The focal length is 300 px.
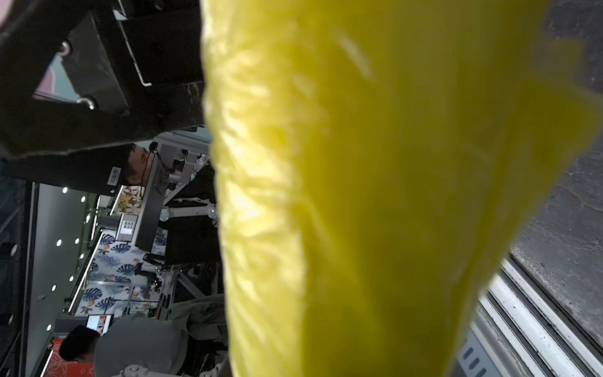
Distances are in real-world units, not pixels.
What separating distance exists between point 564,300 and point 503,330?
2.82 inches

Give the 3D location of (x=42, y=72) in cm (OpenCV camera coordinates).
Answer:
(-6.9, -2.9, 8.3)

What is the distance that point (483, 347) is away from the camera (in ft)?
1.153

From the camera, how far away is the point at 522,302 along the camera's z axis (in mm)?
320

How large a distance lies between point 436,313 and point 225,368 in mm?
62

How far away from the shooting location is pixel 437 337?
7.3 cm

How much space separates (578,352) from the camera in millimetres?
274

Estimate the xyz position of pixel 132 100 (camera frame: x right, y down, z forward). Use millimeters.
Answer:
(-69, -34, 126)

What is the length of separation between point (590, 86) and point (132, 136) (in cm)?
41.1

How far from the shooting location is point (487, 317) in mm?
351

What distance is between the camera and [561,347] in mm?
285

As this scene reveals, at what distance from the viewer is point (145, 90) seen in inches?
5.15

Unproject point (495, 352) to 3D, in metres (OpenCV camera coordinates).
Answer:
(0.216, 0.169, 0.338)

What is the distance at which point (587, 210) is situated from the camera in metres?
0.278

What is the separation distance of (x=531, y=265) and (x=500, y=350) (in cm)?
9.4

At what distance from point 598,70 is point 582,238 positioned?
0.531 feet

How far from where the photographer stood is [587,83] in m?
0.290

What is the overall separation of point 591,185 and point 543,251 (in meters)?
0.077
